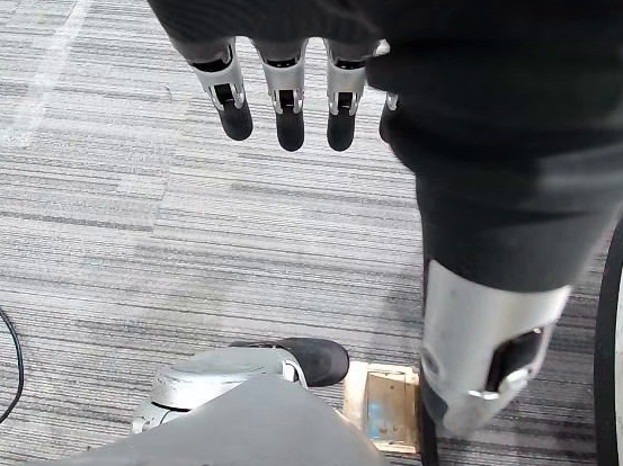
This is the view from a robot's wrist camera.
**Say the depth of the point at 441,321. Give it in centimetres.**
About 7.8 centimetres.

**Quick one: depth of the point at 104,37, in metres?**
About 0.754 metres.

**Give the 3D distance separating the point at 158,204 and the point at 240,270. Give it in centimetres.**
About 19.6 centimetres.

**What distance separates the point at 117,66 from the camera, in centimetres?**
About 72.1 centimetres.

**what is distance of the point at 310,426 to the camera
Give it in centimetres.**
About 14.0 centimetres.

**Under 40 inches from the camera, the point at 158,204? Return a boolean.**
True

